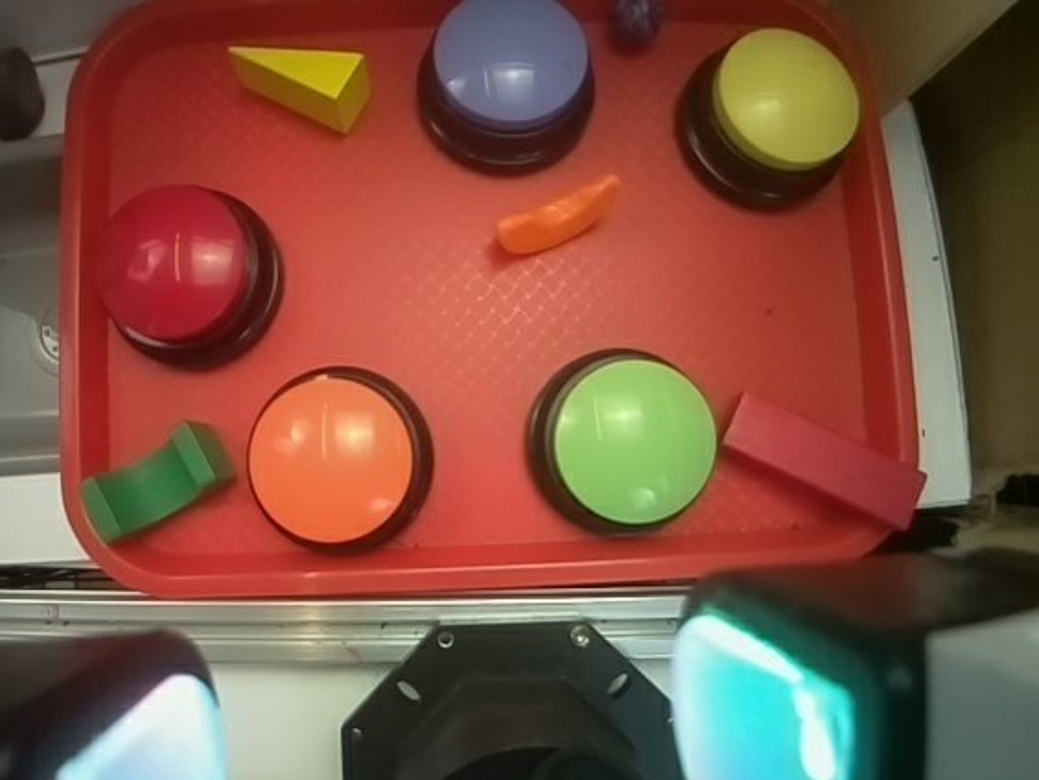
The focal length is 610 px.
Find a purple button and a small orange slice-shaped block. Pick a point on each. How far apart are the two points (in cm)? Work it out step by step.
Purple button: at (507, 67), depth ~ 27.0 cm
Small orange slice-shaped block: at (557, 212), depth ~ 27.7 cm
Gap in the image plane ~ 7.0 cm
Depth gap = 27.7 - 27.0 = 0.7 cm
Straight-line distance = sqrt(gap in the image plane**2 + depth gap**2) = sqrt(7.0**2 + 0.7**2) = 7.0 cm
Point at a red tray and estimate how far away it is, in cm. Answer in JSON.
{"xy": [450, 552], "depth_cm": 28.7}
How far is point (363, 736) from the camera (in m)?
0.267
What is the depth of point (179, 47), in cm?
30.0
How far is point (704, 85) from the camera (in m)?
0.282
